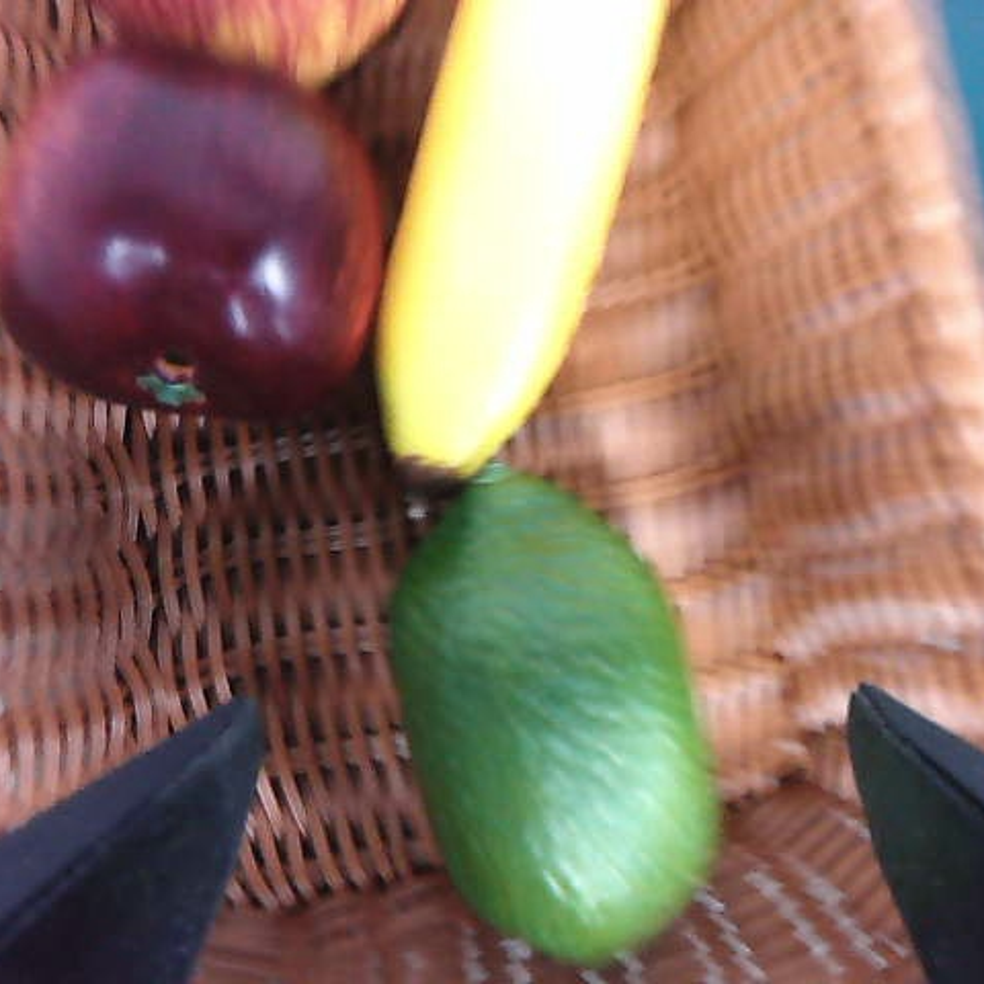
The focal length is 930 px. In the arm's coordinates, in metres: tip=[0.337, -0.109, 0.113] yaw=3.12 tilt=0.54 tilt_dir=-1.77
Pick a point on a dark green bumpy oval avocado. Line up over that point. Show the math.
Dark green bumpy oval avocado: pixel (556, 718)
Going straight down, the gripper lands at: (549, 707)
Error right in the image ≈ 0.002 m
Error up in the image ≈ -0.001 m
Image right, in the arm's axes = (cos(yaw), sin(yaw)) = (cos(3.12), sin(3.12)) = (-1.000, 0.022)
Image up, in the arm's axes = (-sin(yaw), cos(yaw)) = (-0.022, -1.000)
Move = error right · image right + error up · image up = 0.002 · (-1.000, 0.022) + (-0.001) · (-0.022, -1.000) = (-0.002, 0.001) m
Goal = tip + move = (0.337, -0.109) + (-0.002, 0.001) = (0.335, -0.108) m
Distance to move = √((-0.002)² + 0.001²) = 0.002 m
Already lined up (within 0.02 m)? 0.002 < 0.02, so yes
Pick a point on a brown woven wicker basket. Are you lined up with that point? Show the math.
Brown woven wicker basket: pixel (810, 413)
Going straight down, the gripper lands at: (549, 707)
Error right in the image ≈ 0.058 m
Error up in the image ≈ 0.057 m
Image right, in the arm's axes = (cos(yaw), sin(yaw)) = (cos(3.12), sin(3.12)) = (-1.000, 0.022)
Image up, in the arm's axes = (-sin(yaw), cos(yaw)) = (-0.022, -1.000)
Move = error right · image right + error up · image up = 0.058 · (-1.000, 0.022) + 0.057 · (-0.022, -1.000) = (-0.059, -0.056) m
Goal = tip + move = (0.337, -0.109) + (-0.059, -0.056) = (0.278, -0.165) m
Distance to move = √((-0.059)² + (-0.056)²) = 0.081 m
Lined up (within 0.02 m)? 0.081 ≥ 0.02, so no
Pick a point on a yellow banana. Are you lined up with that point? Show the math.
Yellow banana: pixel (505, 226)
Going straight down, the gripper lands at: (549, 707)
Error right in the image ≈ -0.007 m
Error up in the image ≈ 0.086 m
Image right, in the arm's axes = (cos(yaw), sin(yaw)) = (cos(3.12), sin(3.12)) = (-1.000, 0.022)
Image up, in the arm's axes = (-sin(yaw), cos(yaw)) = (-0.022, -1.000)
Move = error right · image right + error up · image up = -0.007 · (-1.000, 0.022) + 0.086 · (-0.022, -1.000) = (0.005, -0.086) m
Goal = tip + move = (0.337, -0.109) + (0.005, -0.086) = (0.342, -0.195) m
Distance to move = √(0.005² + (-0.086)²) = 0.086 m
Lined up (within 0.02 m)? 0.086 ≥ 0.02, so no
